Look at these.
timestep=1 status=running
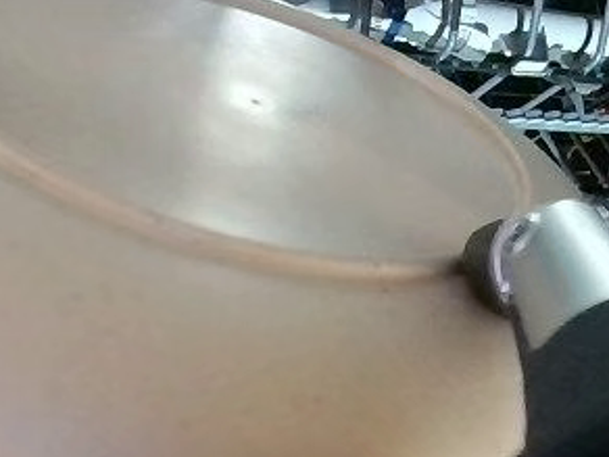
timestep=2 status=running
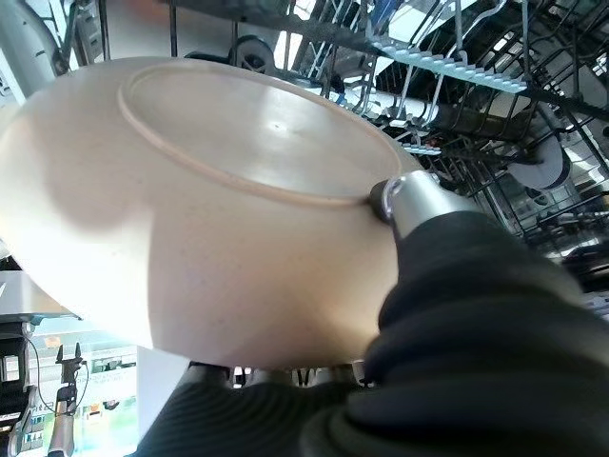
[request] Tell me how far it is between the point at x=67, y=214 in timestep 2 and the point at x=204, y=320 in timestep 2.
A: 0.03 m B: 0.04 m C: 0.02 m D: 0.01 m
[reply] B
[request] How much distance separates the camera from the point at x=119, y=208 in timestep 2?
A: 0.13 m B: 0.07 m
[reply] B
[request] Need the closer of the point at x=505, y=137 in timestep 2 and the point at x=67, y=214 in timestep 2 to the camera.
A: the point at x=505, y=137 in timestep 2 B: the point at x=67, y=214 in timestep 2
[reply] B
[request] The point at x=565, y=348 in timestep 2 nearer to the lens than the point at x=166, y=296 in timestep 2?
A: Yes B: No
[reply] A
